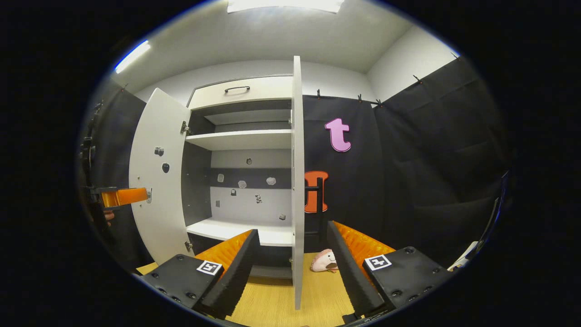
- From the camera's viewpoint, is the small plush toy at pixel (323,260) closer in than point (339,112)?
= yes
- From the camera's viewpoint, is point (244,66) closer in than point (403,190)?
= no
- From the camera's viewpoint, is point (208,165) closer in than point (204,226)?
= no
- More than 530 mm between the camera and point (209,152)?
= yes
